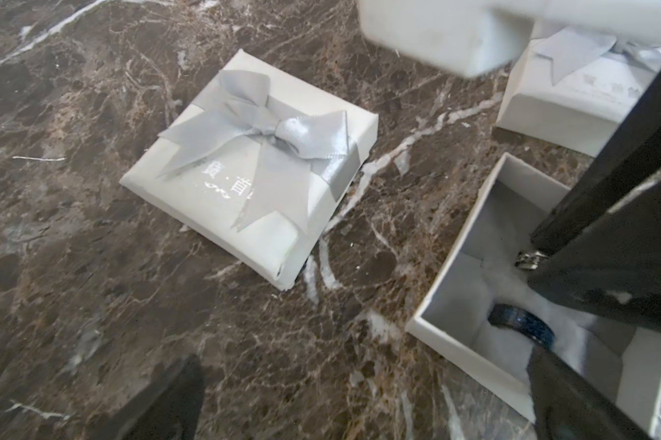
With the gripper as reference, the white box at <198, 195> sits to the left.
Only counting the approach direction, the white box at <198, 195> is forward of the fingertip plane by forty-five millimetres.
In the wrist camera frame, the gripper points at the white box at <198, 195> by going up.
